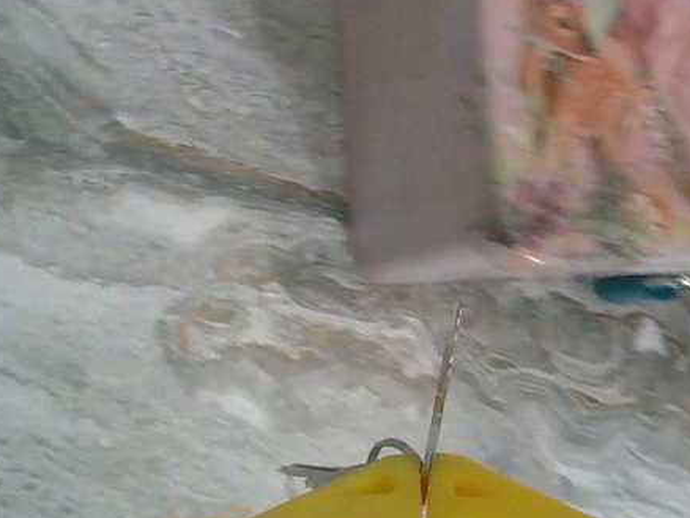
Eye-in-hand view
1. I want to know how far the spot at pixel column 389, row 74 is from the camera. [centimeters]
19.4
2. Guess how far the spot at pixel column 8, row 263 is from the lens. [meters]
0.182
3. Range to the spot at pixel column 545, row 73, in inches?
6.3
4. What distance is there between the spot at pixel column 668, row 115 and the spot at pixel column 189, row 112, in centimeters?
15.3
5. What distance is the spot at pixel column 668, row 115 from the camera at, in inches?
7.2
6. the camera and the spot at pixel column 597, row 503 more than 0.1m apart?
yes
